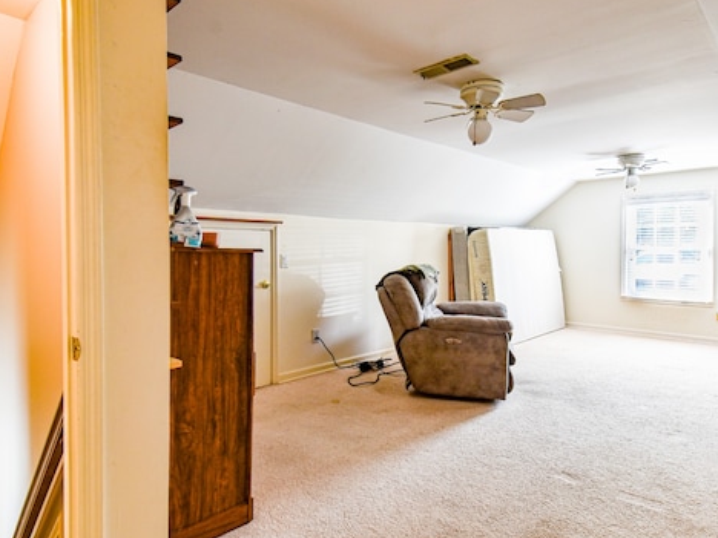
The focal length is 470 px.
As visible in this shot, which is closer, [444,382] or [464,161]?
[444,382]

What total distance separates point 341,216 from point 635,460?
3.22m

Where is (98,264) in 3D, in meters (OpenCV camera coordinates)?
(-0.57, -0.01, 1.04)

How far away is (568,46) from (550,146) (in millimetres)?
2344

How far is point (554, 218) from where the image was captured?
715 cm

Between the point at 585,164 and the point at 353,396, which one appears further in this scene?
the point at 585,164

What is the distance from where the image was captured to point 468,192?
5.62 meters

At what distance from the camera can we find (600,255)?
6691mm

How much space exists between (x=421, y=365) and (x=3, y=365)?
271 centimetres

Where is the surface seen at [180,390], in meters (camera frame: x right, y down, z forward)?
(-0.73, 0.50, 1.95)

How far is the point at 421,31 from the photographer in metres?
2.25

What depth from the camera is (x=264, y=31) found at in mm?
2245

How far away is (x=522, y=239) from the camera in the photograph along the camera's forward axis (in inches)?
251

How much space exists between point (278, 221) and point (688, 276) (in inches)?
205

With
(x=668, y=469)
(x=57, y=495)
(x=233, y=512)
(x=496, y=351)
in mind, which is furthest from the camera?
(x=496, y=351)

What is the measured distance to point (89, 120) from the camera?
1.03m

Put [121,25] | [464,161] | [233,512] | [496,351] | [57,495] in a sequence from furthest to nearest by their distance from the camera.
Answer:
[464,161], [496,351], [233,512], [57,495], [121,25]

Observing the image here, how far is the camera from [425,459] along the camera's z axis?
2.74 metres

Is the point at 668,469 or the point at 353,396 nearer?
the point at 668,469

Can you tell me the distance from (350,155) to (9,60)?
2.47m

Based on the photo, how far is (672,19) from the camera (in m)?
2.13

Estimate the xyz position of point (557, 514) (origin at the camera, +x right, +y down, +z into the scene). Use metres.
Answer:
(0.92, 1.13, 2.18)

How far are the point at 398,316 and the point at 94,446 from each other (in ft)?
9.73
